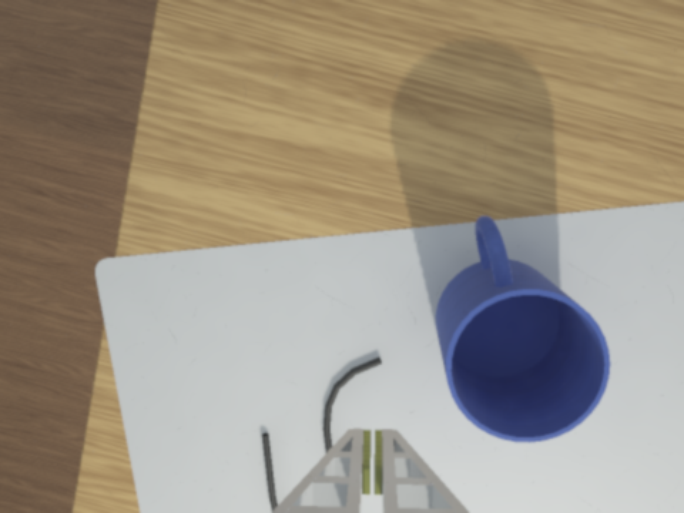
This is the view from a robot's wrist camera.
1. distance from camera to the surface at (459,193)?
The camera is 0.380m from the surface at (459,193).
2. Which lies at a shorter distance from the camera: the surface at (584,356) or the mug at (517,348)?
The surface at (584,356) is the nearer one.
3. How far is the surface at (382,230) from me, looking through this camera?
About 0.390m from the camera.
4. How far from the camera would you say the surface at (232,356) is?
Its depth is about 0.417m.
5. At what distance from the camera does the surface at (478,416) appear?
Somewhere near 0.318m.
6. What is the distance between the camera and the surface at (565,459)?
It's roughly 0.405m from the lens.
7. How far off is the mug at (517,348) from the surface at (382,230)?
Estimated: 0.126m.
